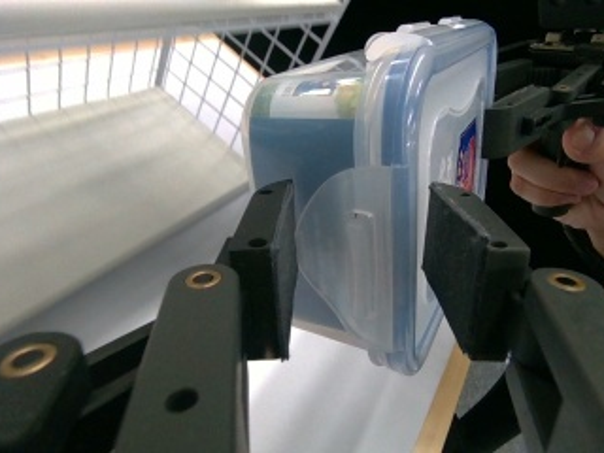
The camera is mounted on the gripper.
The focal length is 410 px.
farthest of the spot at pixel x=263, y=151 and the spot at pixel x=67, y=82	The spot at pixel x=67, y=82
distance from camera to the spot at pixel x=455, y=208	9 centimetres
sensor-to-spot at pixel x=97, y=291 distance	30 centimetres
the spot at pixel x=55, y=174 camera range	34 centimetres
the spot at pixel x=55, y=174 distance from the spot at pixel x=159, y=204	8 centimetres
